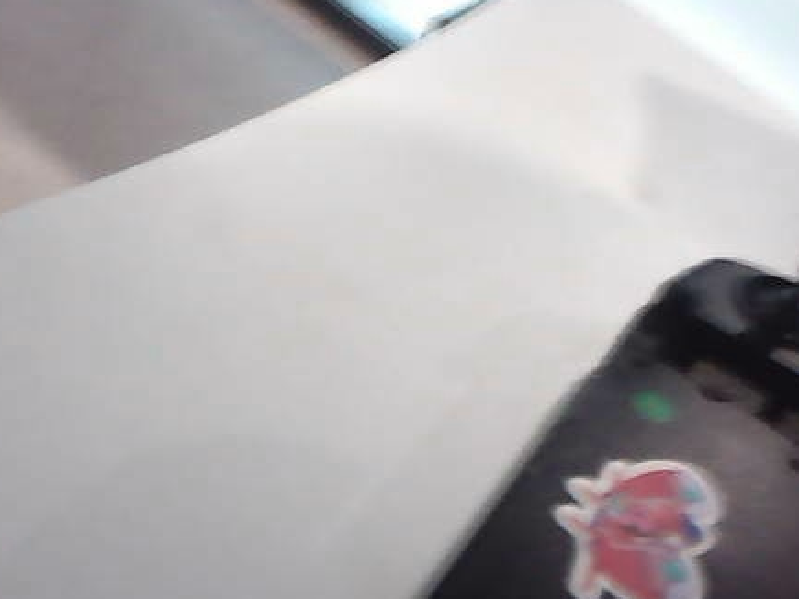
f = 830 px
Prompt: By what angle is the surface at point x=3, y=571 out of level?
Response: Roughly 0°.

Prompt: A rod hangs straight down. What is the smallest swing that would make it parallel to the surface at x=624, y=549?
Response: Roughly 87°.

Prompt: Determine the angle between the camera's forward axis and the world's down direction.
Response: Roughly 47°.

